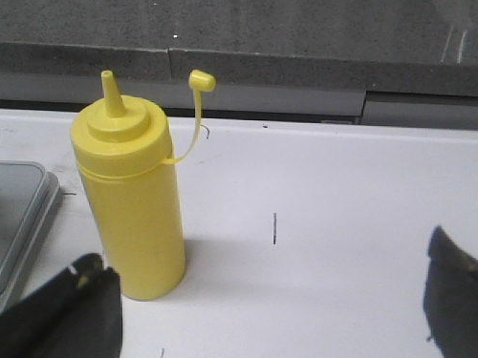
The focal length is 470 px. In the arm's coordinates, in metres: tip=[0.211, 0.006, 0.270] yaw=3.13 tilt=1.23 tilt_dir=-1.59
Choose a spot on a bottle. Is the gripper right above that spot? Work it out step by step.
Bottle: at (121, 137)
Going straight down, the gripper lands: below the picture
Error right in the picture: about -0.087 m
Error up in the picture: about 0.158 m
Picture right, in the arm's axes = (cos(yaw), sin(yaw)) = (cos(3.13), sin(3.13)) = (-1.000, 0.012)
Picture up, in the arm's axes = (-sin(yaw), cos(yaw)) = (-0.012, -1.000)
Move = error right * picture right + error up * picture up = -0.087 * (-1.000, 0.012) + 0.158 * (-0.012, -1.000) = (0.085, -0.159) m
New position = tip + move = (0.211, 0.006) + (0.085, -0.159) = (0.296, -0.153) m
Distance to move = sqrt(0.085^2 + (-0.159)^2) = 0.180 m
Lined up (within 0.02 m)? 0.180 >= 0.02, so no
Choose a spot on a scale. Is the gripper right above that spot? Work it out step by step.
Scale: at (7, 199)
Going straight down, the gripper lands: below the picture
Error right in the picture: about -0.225 m
Error up in the picture: about 0.227 m
Picture right, in the arm's axes = (cos(yaw), sin(yaw)) = (cos(3.13), sin(3.13)) = (-1.000, 0.012)
Picture up, in the arm's axes = (-sin(yaw), cos(yaw)) = (-0.012, -1.000)
Move = error right * picture right + error up * picture up = -0.225 * (-1.000, 0.012) + 0.227 * (-0.012, -1.000) = (0.222, -0.230) m
New position = tip + move = (0.211, 0.006) + (0.222, -0.230) = (0.433, -0.224) m
Distance to move = sqrt(0.222^2 + (-0.230)^2) = 0.320 m
Lined up (within 0.02 m)? 0.320 >= 0.02, so no
